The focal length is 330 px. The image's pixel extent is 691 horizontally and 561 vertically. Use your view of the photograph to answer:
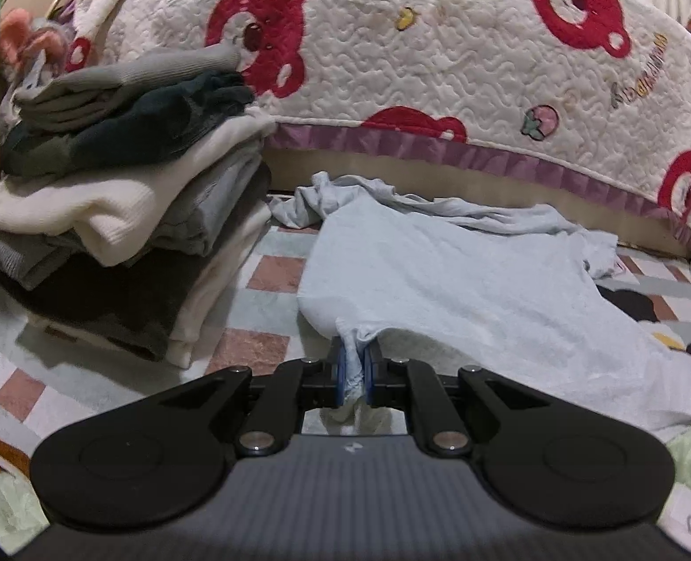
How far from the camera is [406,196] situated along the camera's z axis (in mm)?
519

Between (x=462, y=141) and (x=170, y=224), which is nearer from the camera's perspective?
(x=170, y=224)

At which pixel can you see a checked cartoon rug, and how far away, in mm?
[268, 278], 375 mm

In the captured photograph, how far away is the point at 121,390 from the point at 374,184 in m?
0.455

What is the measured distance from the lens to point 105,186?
0.522 ft

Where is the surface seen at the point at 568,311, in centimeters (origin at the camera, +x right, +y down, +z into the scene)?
(25.7, 3.9, 31.7)

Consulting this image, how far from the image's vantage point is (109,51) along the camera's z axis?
0.409 meters

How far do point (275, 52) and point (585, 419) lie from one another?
583 mm

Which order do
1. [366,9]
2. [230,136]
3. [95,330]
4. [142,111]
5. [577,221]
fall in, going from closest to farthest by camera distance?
[142,111]
[95,330]
[230,136]
[366,9]
[577,221]

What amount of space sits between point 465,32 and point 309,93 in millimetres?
275

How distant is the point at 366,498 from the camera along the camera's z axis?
1.83 inches

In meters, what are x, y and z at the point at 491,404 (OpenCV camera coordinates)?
(0.036, 0.031, 0.071)

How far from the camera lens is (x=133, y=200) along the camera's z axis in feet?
0.548

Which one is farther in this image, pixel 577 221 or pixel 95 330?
pixel 577 221

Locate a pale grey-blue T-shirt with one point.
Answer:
(458, 278)

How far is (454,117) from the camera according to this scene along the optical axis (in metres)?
0.462

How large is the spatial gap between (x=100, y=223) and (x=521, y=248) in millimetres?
503

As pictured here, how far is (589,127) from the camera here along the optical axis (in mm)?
413

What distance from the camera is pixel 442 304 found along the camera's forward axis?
1.065 feet
